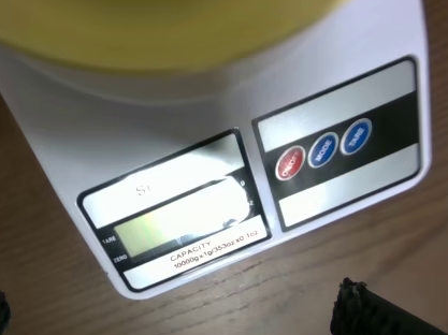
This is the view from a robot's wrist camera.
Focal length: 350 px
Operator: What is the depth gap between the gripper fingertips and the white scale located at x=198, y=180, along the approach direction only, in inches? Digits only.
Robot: 2.2
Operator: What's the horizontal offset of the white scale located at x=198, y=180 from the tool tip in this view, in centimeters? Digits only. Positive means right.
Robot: 1.1
